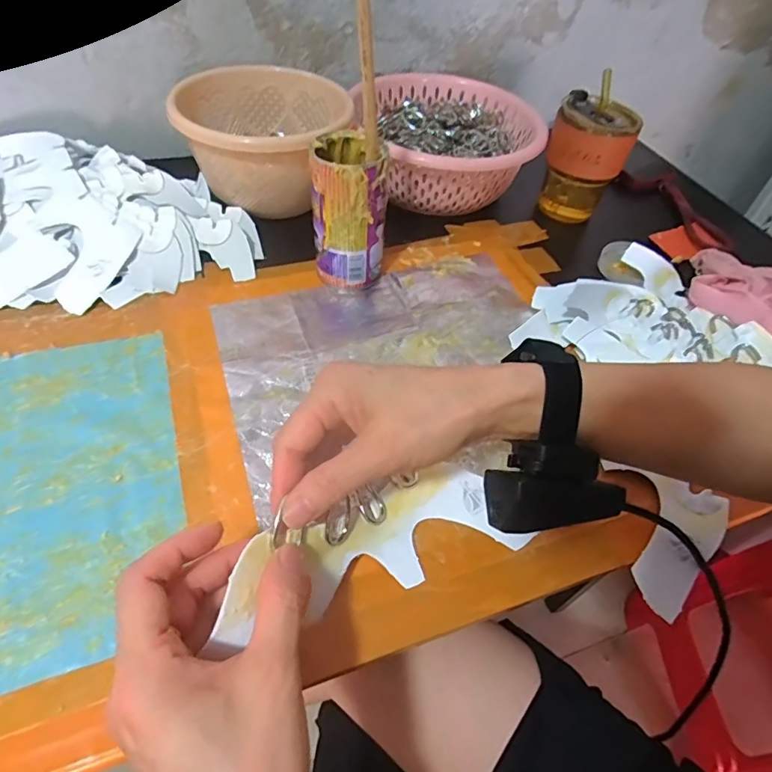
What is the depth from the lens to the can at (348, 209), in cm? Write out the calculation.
Edge pixels: (348, 130), (348, 289)
Physical size across the view ≈ 14.1 cm
Size in pixels = 289 − 130 = 159 px
Focal length ≈ 490 px
Depth = focal length × physical size / size in pixels = 490 × 14.1 / 159 = 43.5 cm
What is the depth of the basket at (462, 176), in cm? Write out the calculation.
Edge pixels: (388, 145), (546, 144)
Physical size across the view ≈ 18.3 cm
Size in pixels = √((546 − 388)² + (145 − 144)²) = 158 px
Depth = focal length × physical size / size in pixels = 490 × 18.3 / 158 = 56.8 cm
